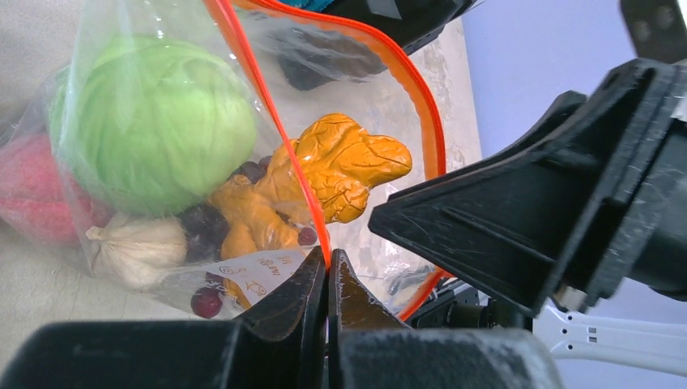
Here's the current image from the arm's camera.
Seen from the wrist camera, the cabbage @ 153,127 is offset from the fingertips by 8 cm to the left.
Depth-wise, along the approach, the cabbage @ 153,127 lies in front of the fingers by 5 cm.
